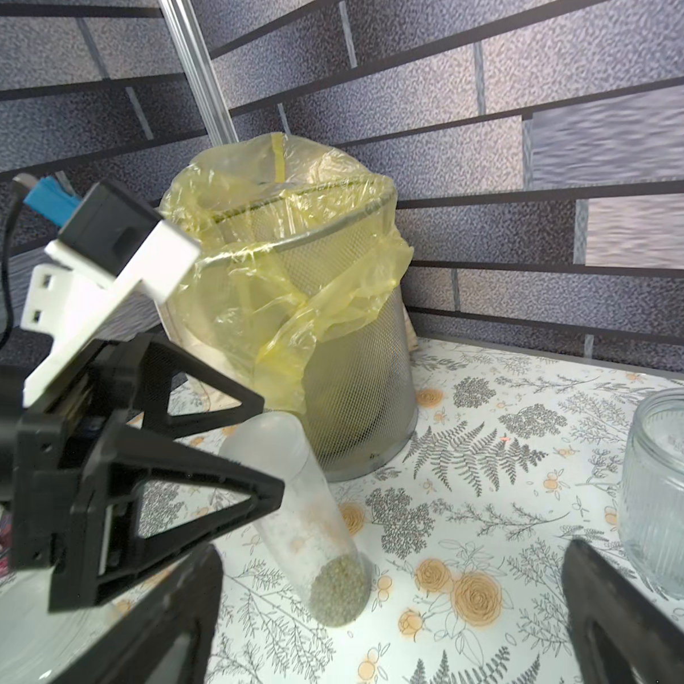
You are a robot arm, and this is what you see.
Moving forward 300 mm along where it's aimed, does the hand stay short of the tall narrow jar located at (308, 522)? no
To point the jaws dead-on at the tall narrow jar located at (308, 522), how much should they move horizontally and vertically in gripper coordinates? 5.4 cm to the left; 12.5 cm down
